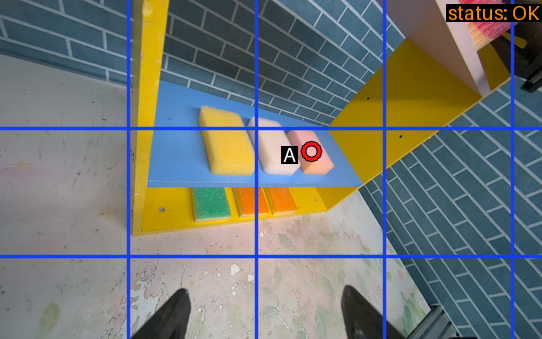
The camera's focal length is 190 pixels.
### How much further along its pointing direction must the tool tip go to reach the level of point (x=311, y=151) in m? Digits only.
0.313

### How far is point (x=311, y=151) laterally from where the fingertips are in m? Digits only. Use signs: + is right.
0.101

